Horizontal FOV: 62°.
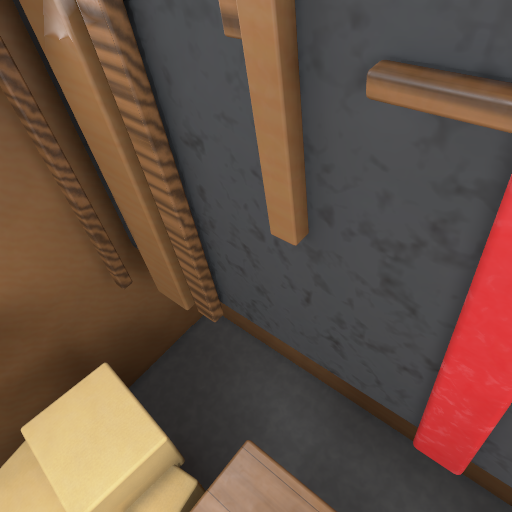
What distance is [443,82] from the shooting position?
48.0 centimetres

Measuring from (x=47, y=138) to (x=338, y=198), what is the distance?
2.831 feet

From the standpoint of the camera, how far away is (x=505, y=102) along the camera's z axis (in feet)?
1.46

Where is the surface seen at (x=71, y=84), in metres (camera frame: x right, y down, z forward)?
(-0.450, -0.418, 1.047)

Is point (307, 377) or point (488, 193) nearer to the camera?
point (488, 193)

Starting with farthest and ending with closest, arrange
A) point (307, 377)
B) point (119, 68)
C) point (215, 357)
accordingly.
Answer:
point (215, 357)
point (307, 377)
point (119, 68)

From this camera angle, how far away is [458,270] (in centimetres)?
70.7

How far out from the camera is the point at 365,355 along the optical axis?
109.1 centimetres

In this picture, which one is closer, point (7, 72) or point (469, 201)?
point (469, 201)

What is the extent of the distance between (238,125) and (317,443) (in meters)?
1.52

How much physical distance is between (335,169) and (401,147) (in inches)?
5.45

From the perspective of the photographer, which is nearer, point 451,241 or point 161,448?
point 451,241

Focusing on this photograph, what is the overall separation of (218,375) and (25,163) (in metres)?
1.32

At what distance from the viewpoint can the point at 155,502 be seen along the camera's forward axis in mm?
1298

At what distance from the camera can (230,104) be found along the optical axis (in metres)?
0.82

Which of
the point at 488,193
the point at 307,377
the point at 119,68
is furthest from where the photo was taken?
the point at 307,377

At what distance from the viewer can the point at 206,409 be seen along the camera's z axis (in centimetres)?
204.4

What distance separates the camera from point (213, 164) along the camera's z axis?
0.99 m

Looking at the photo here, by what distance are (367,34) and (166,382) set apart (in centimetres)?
195.4

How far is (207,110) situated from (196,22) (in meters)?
0.17

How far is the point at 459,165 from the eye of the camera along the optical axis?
58.6cm

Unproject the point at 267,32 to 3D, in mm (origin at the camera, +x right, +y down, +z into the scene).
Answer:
(16, -308, 592)

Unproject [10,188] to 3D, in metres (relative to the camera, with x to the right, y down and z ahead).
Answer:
(-0.756, -0.208, 1.323)
